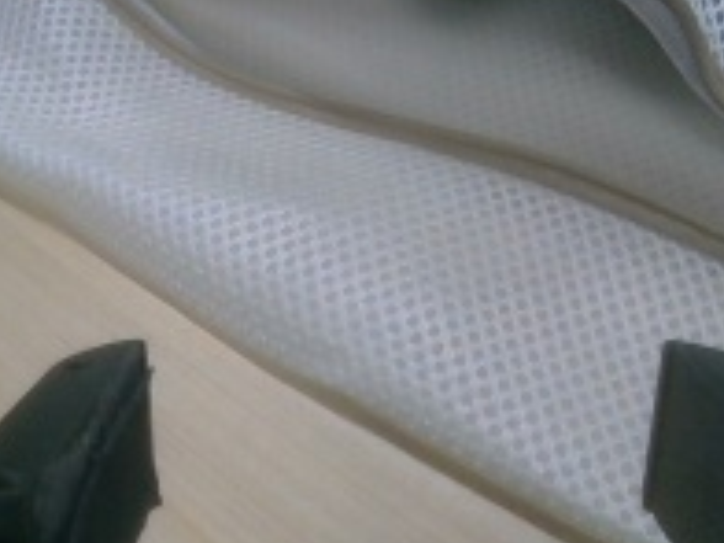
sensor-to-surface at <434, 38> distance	212 mm.
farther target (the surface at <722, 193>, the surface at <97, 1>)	The surface at <97, 1>.
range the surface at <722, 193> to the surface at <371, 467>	99 mm.
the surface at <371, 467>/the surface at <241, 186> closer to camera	The surface at <371, 467>.
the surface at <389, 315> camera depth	172 mm.
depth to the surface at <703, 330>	173 mm.
